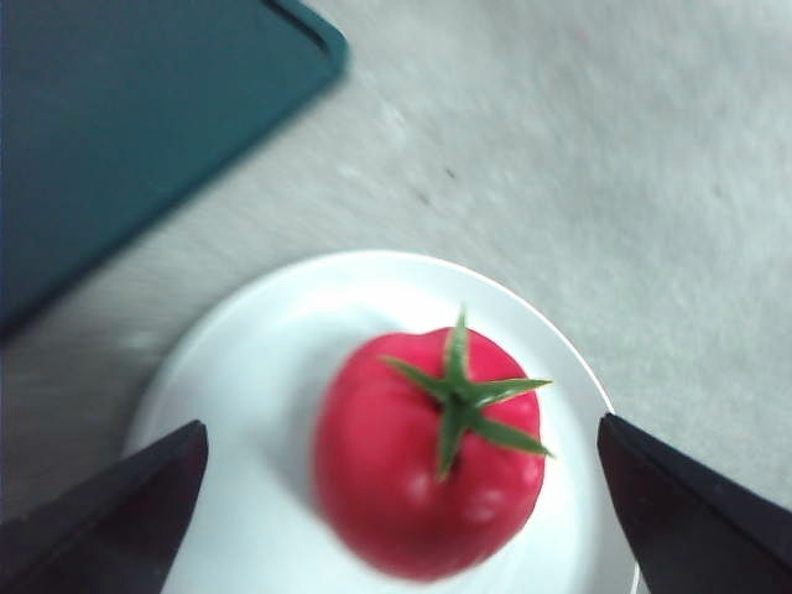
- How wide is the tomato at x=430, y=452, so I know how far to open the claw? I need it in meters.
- Somewhere near 0.07 meters.
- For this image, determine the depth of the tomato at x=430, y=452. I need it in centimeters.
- It's about 16 centimeters away.
